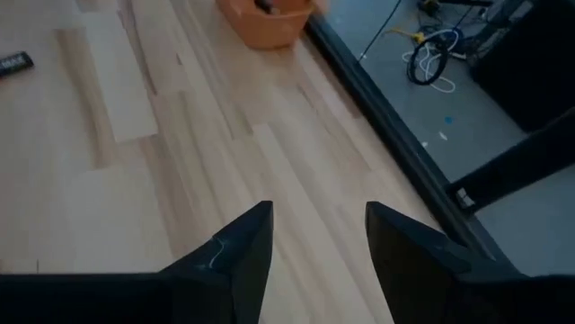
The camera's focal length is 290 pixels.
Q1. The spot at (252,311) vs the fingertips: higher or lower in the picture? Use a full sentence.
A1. The spot at (252,311) is lower in the picture.

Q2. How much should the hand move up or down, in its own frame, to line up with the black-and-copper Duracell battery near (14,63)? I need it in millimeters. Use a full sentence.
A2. The up/down move of the end effector in its own frame that lines it up with the black-and-copper Duracell battery near (14,63) is 48 mm up.

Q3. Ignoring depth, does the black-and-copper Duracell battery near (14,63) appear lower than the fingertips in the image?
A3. No.

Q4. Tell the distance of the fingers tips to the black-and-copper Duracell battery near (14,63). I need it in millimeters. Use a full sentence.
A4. The black-and-copper Duracell battery near (14,63) is located 357 mm from the end effector's fingertips.

